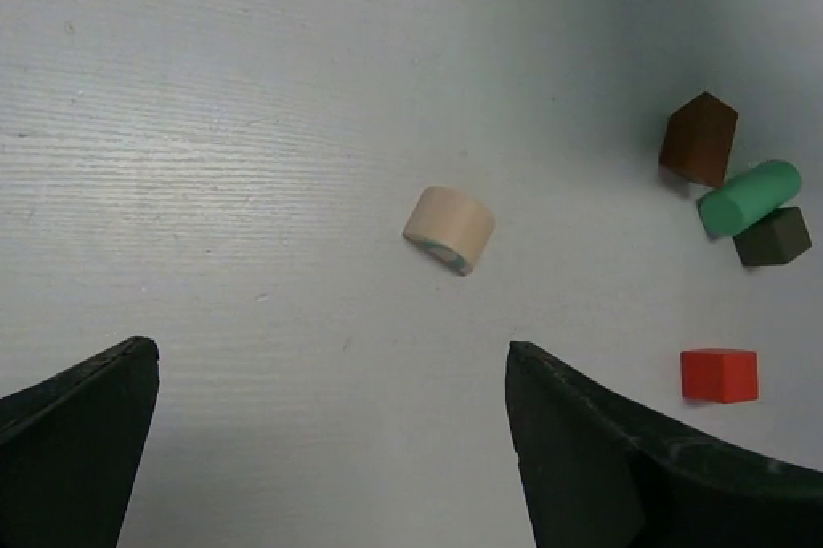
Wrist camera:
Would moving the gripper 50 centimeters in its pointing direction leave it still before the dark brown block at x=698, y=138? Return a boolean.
False
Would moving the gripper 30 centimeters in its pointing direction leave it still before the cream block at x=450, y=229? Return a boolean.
False
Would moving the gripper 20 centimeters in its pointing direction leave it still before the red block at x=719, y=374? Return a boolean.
False
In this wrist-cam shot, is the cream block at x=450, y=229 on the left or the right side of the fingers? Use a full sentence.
Horizontally, the cream block at x=450, y=229 is offset from the gripper to the right.
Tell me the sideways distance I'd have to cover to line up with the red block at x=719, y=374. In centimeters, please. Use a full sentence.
The lateral move that lines the hand up with the red block at x=719, y=374 is 22.3 centimeters to the right.
